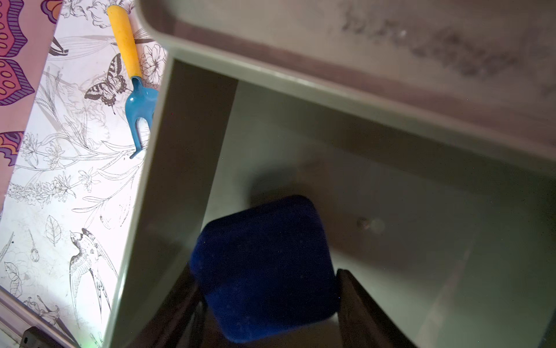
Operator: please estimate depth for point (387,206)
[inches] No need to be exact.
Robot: 4 in
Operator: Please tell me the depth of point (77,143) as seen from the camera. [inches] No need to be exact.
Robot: 13 in
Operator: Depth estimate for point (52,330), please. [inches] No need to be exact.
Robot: 13 in
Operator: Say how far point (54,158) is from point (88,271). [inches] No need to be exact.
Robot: 8 in
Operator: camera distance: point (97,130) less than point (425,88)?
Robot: No
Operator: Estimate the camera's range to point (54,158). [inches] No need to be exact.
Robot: 13 in
